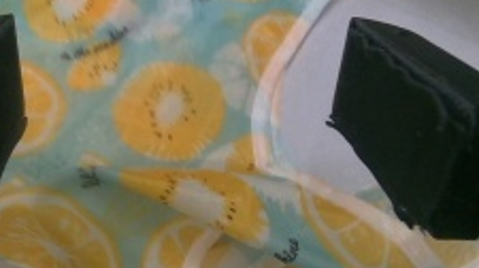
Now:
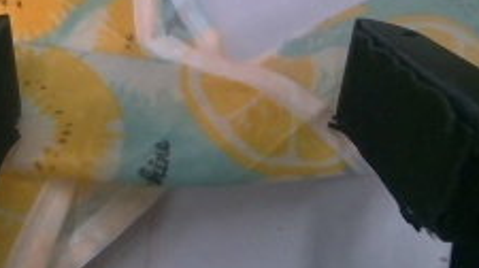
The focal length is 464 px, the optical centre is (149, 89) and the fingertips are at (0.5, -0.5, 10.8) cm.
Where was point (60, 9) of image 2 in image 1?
[200, 142]
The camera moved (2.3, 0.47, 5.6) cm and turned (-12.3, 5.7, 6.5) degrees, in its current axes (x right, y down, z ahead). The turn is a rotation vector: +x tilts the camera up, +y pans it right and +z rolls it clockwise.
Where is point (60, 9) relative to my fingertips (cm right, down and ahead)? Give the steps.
In image 1: (200, 142)
Lens distortion: small
Without the rotation = (200, 142) rotated by (12.3, -5.7, -6.5) degrees = (154, 39)
Parallax in x = 154 − 60 = 94 px
Pixels from centre = 154 − 149 = 5 px
Depth = (focal length × move right − pixels from centre × move ahead) / parallax = (464 × 2.3 − 5 × 5.6) / 94 = (1067.2 − 28) / 94 = 1039.2 / 94 = 11.1 cm
Right of the camera = (x − centre x) × depth / focal length = (60 − 149) × 11.1 / 464 = -2.1 cm
Down from the camera = (y − centre y) × depth / focal length = (9 − 89) × 11.1 / 464 = -1.9 cm
Offset = (right, down, depth) − fingertips = (-2.1, -1.9, 11.1) − (0.5, -0.5, 10.8) = (-2.6, -1.4, 0.3) cm
Between the fingers? maybe
